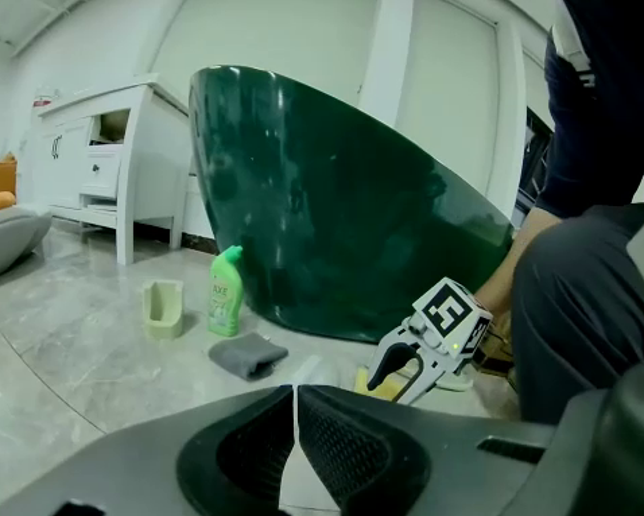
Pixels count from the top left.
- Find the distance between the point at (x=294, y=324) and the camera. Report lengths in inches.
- around 22.3 in
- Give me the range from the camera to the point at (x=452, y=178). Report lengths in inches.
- around 18.5 in
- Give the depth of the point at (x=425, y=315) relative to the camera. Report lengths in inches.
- around 10.4 in
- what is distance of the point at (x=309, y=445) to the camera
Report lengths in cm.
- around 7.6 cm
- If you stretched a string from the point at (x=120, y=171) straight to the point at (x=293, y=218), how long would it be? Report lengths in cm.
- around 76.7 cm
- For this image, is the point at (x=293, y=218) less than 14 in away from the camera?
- no
